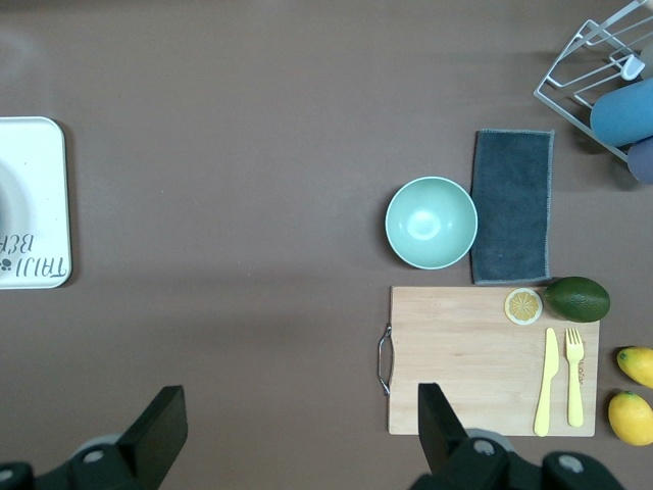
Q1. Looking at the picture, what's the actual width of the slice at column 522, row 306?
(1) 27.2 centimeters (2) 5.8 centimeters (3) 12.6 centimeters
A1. 2

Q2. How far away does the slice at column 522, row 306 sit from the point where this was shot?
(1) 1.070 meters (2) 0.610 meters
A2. 2

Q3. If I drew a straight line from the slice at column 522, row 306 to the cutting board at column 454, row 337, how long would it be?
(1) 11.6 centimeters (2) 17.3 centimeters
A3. 1

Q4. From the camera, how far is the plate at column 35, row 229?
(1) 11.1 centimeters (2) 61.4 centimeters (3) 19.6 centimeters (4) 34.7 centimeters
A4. 2

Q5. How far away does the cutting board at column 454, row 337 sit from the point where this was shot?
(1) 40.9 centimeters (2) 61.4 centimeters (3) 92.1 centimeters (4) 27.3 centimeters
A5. 2

